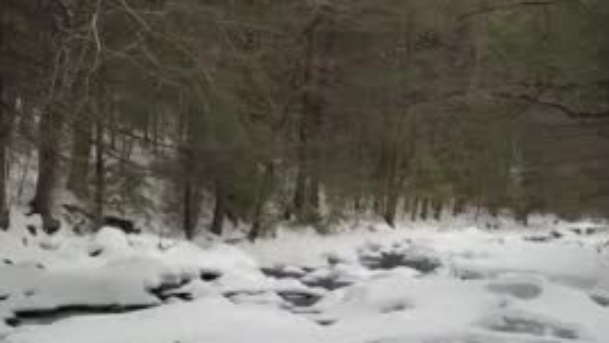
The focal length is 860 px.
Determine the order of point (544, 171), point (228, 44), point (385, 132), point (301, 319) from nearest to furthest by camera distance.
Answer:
point (228, 44) < point (301, 319) < point (544, 171) < point (385, 132)

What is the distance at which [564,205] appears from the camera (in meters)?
21.3

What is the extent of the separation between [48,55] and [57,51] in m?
4.09

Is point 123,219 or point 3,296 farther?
point 123,219

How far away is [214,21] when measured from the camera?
6856 mm

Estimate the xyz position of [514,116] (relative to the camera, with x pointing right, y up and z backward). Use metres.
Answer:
(2.69, 0.69, -11.23)

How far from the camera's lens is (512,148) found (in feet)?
59.0

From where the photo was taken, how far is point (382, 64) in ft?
84.2

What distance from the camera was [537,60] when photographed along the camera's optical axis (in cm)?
1369

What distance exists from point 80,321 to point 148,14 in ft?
13.1

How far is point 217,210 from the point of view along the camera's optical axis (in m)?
23.1

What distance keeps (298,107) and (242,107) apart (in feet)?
46.1

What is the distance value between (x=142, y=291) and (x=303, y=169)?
1051cm

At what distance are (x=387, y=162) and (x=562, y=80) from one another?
20812 mm

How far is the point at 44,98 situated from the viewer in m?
7.98

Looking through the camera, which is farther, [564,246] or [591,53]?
[564,246]

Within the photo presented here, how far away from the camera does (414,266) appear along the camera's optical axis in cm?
2233

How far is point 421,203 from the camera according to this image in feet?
171

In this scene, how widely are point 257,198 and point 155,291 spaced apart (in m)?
7.44

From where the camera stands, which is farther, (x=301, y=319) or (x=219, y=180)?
(x=219, y=180)

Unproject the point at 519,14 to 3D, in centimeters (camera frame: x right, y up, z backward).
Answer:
(412, 299, -1700)

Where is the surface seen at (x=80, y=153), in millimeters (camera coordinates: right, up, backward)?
(-2815, 224, -10728)

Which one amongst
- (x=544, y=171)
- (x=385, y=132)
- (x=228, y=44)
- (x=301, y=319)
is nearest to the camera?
(x=228, y=44)
